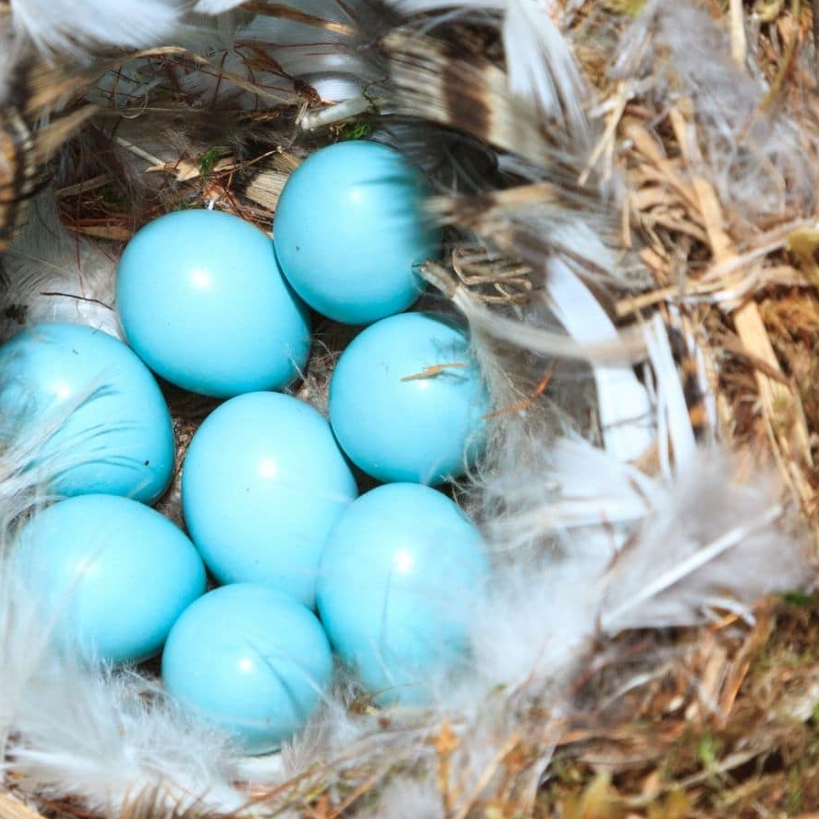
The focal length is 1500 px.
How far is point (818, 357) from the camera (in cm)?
12.3
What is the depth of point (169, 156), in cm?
15.8
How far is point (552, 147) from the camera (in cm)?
12.4
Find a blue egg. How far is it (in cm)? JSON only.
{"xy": [264, 491], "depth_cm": 14.3}
